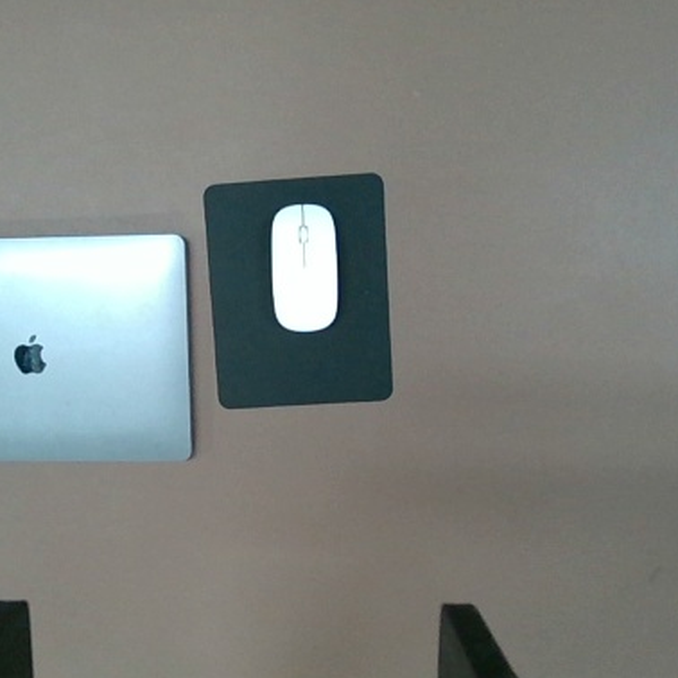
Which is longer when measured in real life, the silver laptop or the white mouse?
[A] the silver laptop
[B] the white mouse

A

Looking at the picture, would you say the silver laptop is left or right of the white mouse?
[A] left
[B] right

A

